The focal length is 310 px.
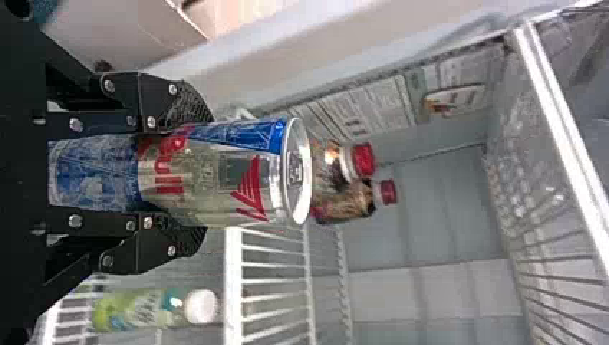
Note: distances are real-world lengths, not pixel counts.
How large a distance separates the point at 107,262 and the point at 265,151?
0.237 ft

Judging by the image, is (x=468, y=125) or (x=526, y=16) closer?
(x=526, y=16)

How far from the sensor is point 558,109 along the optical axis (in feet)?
0.715

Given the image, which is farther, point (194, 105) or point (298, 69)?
point (298, 69)

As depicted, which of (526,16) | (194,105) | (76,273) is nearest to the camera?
(76,273)

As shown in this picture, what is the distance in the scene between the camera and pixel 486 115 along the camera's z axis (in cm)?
43.5

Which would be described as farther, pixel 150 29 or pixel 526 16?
pixel 150 29

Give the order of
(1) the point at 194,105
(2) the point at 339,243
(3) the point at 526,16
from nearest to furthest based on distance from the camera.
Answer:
1. (1) the point at 194,105
2. (3) the point at 526,16
3. (2) the point at 339,243

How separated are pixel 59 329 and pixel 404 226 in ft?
1.796

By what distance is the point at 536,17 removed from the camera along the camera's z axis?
0.272m

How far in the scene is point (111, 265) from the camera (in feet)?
0.379

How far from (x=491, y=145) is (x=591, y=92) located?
130mm

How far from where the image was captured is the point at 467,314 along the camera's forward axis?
1.600 feet

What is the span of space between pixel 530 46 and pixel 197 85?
30.3cm

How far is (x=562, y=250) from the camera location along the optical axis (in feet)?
0.875

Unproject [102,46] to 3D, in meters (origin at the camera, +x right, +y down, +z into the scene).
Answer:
(-0.813, -0.490, 1.216)

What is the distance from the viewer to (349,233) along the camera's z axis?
614 millimetres

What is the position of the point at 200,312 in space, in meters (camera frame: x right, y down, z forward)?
(-0.133, 0.173, 0.379)

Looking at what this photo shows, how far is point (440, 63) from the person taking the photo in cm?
32.2

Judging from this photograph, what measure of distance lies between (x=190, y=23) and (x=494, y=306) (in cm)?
124.4

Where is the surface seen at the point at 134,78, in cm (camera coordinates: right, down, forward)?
(-7.3, -3.9, 12.9)

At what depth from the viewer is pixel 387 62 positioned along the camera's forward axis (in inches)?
12.45

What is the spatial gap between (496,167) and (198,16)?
118.7cm
